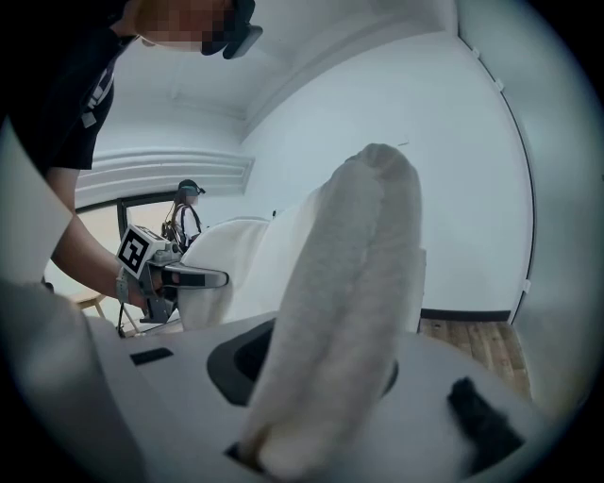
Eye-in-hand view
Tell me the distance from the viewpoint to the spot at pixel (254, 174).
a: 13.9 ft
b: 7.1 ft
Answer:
b: 7.1 ft
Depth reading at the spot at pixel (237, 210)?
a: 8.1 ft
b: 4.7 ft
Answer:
a: 8.1 ft
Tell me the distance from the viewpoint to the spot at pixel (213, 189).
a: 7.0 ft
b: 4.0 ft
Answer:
a: 7.0 ft
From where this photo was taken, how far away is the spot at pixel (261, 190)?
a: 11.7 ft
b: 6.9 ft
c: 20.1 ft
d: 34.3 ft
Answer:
b: 6.9 ft
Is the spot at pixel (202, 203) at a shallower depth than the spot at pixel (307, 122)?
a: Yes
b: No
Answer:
b: No
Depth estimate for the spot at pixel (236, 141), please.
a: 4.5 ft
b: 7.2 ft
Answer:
b: 7.2 ft
